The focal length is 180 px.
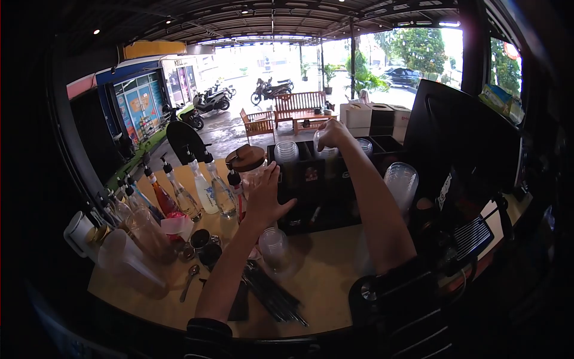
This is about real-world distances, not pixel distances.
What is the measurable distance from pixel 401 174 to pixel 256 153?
0.403 meters

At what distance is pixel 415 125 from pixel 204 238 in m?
0.707

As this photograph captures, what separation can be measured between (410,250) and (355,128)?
2.179ft

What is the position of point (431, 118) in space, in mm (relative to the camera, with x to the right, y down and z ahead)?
(368, -176, 353)

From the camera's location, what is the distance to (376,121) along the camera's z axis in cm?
140.2

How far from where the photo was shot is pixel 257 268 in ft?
1.524

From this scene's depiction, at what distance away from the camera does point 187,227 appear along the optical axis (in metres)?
0.561

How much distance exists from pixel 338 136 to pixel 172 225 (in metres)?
0.570

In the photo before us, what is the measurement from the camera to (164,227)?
0.505 meters

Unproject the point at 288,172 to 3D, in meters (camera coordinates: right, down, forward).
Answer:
(-0.005, -0.032, 0.480)

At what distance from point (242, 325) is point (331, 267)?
0.940 feet

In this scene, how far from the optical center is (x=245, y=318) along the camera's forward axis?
14.31 inches

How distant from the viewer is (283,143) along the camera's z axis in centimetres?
46.7

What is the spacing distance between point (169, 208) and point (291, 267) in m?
0.499

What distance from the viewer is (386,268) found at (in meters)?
0.199

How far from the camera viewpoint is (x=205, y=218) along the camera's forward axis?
2.103 feet

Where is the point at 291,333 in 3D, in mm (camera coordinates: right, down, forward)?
(1, 349, 328)

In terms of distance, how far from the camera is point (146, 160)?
3.881m
